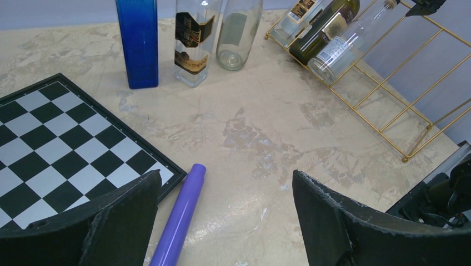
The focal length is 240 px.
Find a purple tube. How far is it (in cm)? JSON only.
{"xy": [165, 254], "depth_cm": 31.0}
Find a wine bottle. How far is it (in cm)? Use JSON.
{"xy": [349, 45], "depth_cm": 57.1}
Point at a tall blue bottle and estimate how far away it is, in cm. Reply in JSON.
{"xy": [144, 66], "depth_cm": 45.6}
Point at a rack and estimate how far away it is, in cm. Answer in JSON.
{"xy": [407, 154], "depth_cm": 57.9}
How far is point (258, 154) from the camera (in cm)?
47.7
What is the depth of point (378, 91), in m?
0.715
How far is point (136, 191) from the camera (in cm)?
10.8
